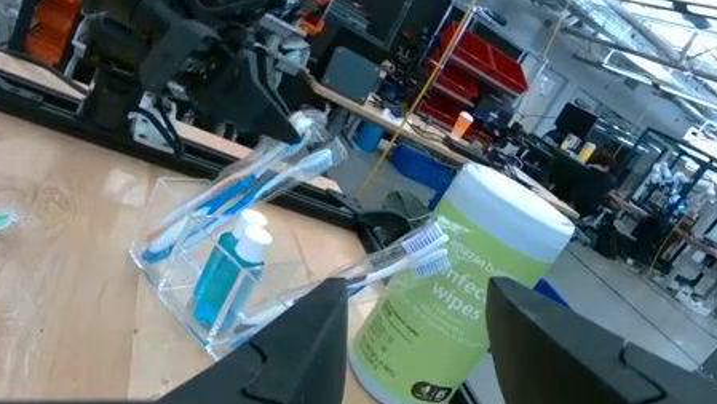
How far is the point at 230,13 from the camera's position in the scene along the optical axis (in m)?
0.404

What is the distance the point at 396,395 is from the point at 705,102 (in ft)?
21.717

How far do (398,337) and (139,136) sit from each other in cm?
40.4

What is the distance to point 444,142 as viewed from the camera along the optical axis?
2.683m

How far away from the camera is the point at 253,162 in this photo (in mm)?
443

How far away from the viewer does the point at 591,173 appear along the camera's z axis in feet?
16.697

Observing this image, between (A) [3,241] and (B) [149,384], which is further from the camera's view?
(A) [3,241]

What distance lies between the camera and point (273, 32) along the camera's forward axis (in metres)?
2.136

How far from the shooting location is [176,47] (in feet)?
1.098

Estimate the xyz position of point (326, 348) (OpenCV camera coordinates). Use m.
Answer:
(-0.005, 0.022, 0.078)

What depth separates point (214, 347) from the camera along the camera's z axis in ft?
1.327

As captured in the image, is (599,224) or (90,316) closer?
(90,316)

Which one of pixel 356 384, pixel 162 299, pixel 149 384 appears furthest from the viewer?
pixel 356 384

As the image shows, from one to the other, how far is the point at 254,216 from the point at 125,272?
0.122 m

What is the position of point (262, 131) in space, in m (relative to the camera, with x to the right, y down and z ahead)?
(-0.077, -0.056, 0.416)

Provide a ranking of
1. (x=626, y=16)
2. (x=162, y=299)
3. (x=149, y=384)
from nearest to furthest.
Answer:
(x=149, y=384)
(x=162, y=299)
(x=626, y=16)

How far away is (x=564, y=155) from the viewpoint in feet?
16.559

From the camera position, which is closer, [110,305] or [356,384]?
[110,305]

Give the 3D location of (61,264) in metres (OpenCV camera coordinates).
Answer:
(-0.231, 0.049, 0.403)

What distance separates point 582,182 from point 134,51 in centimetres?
516.5

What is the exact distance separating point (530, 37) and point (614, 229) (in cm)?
242.7

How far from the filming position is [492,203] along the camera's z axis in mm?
391

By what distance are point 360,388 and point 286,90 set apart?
202.3 cm
